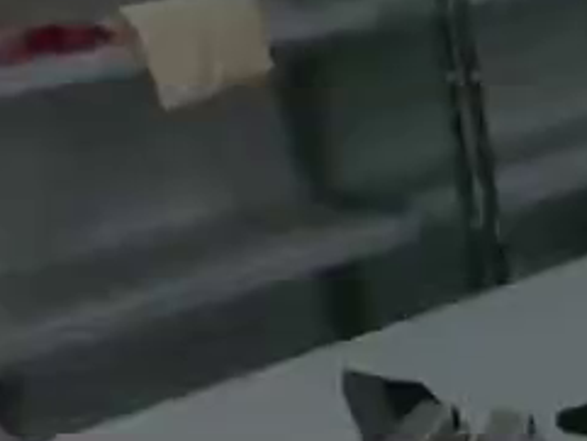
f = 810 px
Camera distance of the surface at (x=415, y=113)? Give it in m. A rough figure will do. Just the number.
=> 1.8
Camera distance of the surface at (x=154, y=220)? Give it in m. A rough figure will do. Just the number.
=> 1.5
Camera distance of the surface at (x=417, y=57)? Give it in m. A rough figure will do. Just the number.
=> 1.8
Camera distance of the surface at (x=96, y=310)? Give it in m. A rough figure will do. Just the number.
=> 1.1
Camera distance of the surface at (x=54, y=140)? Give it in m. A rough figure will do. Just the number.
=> 1.4
